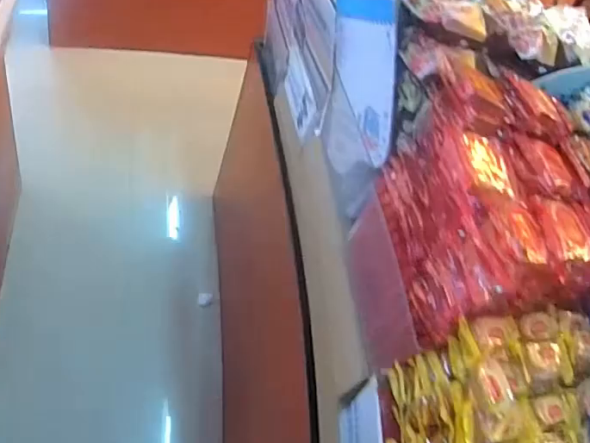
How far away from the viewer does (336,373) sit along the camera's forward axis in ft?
2.742

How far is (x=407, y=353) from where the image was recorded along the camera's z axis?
658mm

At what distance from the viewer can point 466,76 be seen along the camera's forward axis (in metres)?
0.634

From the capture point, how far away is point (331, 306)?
89.7 centimetres

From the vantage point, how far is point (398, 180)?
0.725 m

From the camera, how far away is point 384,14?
717mm
